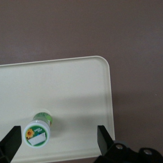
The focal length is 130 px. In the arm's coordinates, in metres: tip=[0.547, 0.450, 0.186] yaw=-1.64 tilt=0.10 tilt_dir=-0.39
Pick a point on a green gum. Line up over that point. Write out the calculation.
Green gum: at (37, 133)
Spot straight below the gripper: (62, 99)
Gap right in the image ≈ -0.052 m
Gap up in the image ≈ -0.055 m
Image right, in the arm's axes = (cos(yaw), sin(yaw)) = (cos(-1.64), sin(-1.64)) = (-0.069, -0.998)
Image up, in the arm's axes = (-sin(yaw), cos(yaw)) = (0.998, -0.069)
Move = gap right * image right + gap up * image up = -0.052 * (-0.069, -0.998) + (-0.055) * (0.998, -0.069) = (-0.051, 0.056) m
Goal = tip + move = (0.547, 0.450) + (-0.051, 0.056) = (0.496, 0.506) m
Distance to move = sqrt((-0.051)^2 + 0.056^2) = 0.076 m
Lined up to begin with (within 0.02 m)? 0.076 >= 0.02, so no
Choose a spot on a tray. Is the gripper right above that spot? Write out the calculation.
Tray: at (25, 88)
Spot straight below the gripper: (62, 99)
Gap right in the image ≈ -0.096 m
Gap up in the image ≈ 0.031 m
Image right, in the arm's axes = (cos(yaw), sin(yaw)) = (cos(-1.64), sin(-1.64)) = (-0.069, -0.998)
Image up, in the arm's axes = (-sin(yaw), cos(yaw)) = (0.998, -0.069)
Move = gap right * image right + gap up * image up = -0.096 * (-0.069, -0.998) + 0.031 * (0.998, -0.069) = (0.038, 0.094) m
Goal = tip + move = (0.547, 0.450) + (0.038, 0.094) = (0.585, 0.544) m
Distance to move = sqrt(0.038^2 + 0.094^2) = 0.101 m
Lined up (within 0.02 m)? 0.101 >= 0.02, so no
